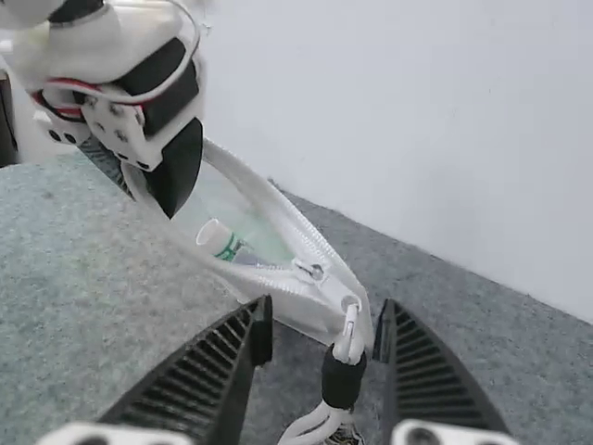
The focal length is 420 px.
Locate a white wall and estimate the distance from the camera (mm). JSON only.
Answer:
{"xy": [417, 111], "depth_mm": 454}

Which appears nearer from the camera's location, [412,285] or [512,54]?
[512,54]

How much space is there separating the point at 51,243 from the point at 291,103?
321 millimetres

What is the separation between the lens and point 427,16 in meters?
0.411

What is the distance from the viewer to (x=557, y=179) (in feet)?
1.327

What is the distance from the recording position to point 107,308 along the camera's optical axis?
0.356 meters

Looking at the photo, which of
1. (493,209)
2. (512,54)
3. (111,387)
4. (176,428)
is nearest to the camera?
(176,428)

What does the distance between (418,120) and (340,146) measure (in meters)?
0.107

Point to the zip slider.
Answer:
[310, 271]

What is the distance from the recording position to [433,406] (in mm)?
83

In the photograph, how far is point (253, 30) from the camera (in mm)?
539

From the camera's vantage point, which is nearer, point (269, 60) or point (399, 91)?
point (399, 91)

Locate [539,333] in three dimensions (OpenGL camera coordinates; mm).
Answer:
(231, -109, -415)

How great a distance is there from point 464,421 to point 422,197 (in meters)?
0.431

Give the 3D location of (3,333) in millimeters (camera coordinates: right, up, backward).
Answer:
(-232, -84, -319)

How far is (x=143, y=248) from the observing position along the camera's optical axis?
435 mm

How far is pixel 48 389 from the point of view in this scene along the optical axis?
285mm

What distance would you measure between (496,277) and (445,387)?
433 millimetres

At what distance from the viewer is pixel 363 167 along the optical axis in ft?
1.709
